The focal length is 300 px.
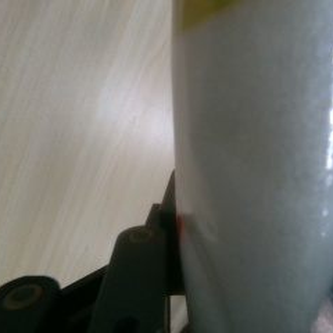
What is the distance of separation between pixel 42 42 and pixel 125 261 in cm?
18.5

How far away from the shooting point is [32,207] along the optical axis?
0.831ft

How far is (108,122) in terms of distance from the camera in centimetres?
30.2

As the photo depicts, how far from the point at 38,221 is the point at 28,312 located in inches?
8.73

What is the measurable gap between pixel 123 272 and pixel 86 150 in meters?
0.24

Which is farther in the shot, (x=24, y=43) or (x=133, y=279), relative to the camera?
(x=24, y=43)

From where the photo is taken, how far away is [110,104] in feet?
0.97

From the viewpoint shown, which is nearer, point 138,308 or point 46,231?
point 138,308

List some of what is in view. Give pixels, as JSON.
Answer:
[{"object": "bag", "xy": [265, 172]}]

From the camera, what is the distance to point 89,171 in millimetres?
301

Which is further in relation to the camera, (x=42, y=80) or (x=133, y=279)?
(x=42, y=80)

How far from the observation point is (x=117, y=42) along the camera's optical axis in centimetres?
27.3

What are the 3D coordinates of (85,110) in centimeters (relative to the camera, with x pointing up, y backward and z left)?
(4.7, -26.7, 6.7)

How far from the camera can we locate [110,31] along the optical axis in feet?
0.85

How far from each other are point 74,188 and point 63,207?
0.02m

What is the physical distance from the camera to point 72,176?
284 mm

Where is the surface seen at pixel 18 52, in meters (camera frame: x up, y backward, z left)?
(0.068, -0.194, 0.087)

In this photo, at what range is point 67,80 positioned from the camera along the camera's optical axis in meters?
0.24
